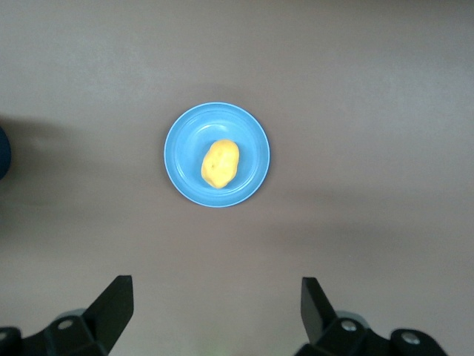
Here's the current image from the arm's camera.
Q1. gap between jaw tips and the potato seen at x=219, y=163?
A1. 363 millimeters

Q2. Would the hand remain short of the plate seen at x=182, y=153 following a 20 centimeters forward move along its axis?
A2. yes

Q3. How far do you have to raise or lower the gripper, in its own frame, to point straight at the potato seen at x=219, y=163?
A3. up: 47 millimeters

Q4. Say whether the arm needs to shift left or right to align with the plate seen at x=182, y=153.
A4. left

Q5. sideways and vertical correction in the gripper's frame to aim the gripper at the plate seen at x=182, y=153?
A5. left: 94 millimeters, then up: 64 millimeters

